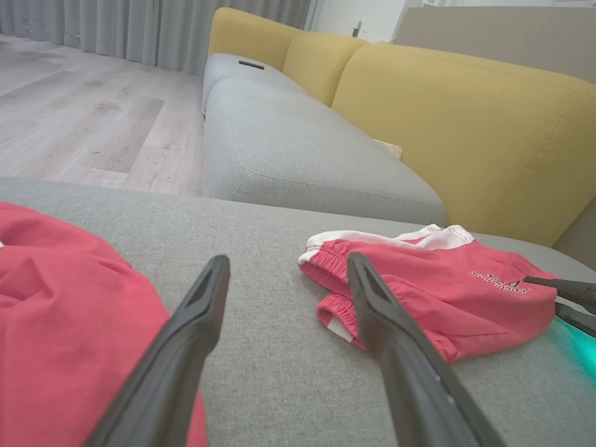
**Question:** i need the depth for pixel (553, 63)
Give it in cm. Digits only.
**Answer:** 92.0

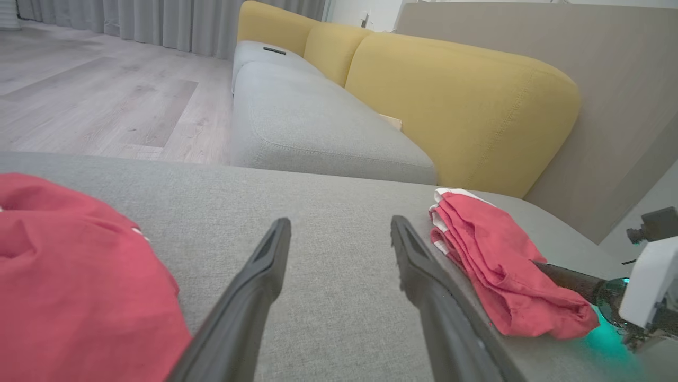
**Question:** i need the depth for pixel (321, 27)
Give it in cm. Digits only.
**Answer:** 207.8

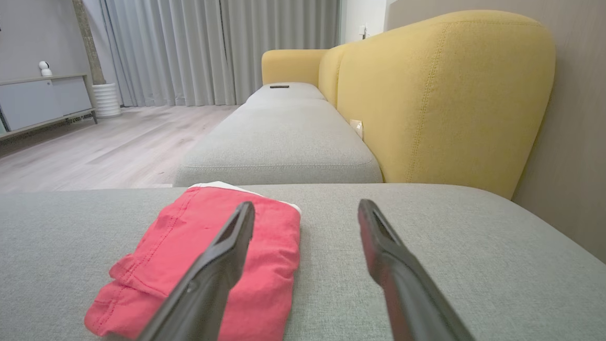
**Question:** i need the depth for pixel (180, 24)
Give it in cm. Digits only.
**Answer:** 334.6

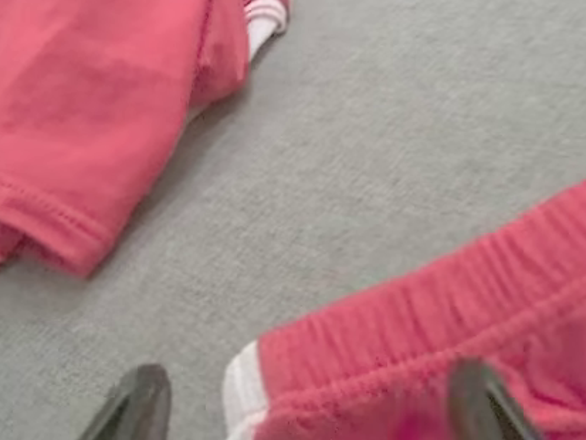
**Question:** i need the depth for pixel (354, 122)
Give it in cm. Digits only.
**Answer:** 24.9

